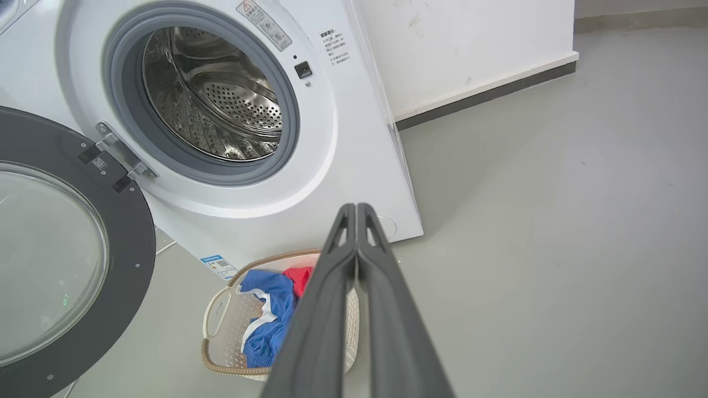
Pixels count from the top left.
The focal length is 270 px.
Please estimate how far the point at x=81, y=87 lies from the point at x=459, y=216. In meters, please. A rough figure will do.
Close to 0.84 m.
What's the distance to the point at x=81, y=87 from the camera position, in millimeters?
It's 462 mm away.
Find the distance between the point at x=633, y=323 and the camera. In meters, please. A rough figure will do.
0.42 m.
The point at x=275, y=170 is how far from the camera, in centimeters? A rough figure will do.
Estimated at 57 cm.
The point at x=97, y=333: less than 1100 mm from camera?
yes
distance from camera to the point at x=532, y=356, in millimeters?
Looks like 450 mm.
